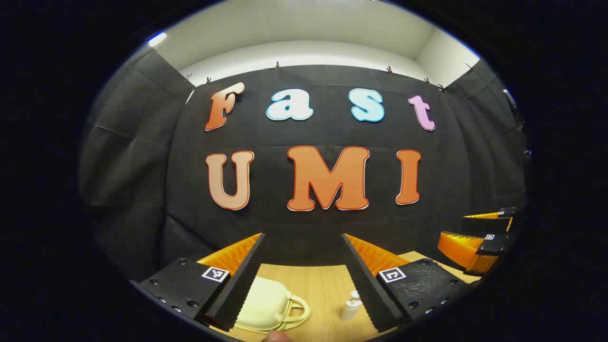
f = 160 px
Question: From where this photo was taken, how far away is pixel (219,163)?
A. 197 cm B. 59 cm C. 108 cm
Answer: B

Question: From where this photo was taken, how far away is pixel (377,169)?
A. 15 cm B. 8 cm C. 28 cm D. 55 cm
Answer: D

Question: From where this photo was taken, how far away is pixel (288,230)?
A. 57 cm B. 26 cm
Answer: A

Question: From where this photo was taken, how far away is pixel (399,227)?
A. 106 cm B. 53 cm
Answer: B

Question: From where this photo was taken, how far away is pixel (292,64)?
A. 66 cm B. 34 cm
Answer: A

Question: From where this photo was taken, how far away is pixel (295,68)?
A. 41 cm B. 87 cm C. 28 cm D. 60 cm
Answer: D

Question: How far is pixel (292,64) located from pixel (295,68)?
A. 19 cm B. 13 cm C. 8 cm D. 28 cm
Answer: B

Question: Estimate the camera's range to pixel (369,101).
A. 81 cm B. 38 cm C. 26 cm D. 56 cm
Answer: D

